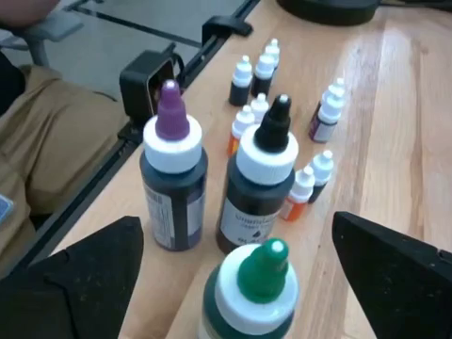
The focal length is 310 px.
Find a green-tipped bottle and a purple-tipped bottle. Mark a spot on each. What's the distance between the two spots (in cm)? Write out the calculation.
Green-tipped bottle: pixel (251, 283), depth: about 9.2 cm
Purple-tipped bottle: pixel (172, 179), depth: about 14.8 cm
Offset in the image plane: about 4.3 cm
Depth offset = 14.8 - 9.2 = 5.6 cm
Straight-line distance = sqrt(offset in the image plane^2 + depth offset^2) = sqrt(4.3^2 + 5.6^2) = 7.1 cm
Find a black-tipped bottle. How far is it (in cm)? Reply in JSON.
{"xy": [261, 179], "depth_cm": 14.2}
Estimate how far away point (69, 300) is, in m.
0.060
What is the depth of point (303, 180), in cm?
19.8
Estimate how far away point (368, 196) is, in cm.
24.4
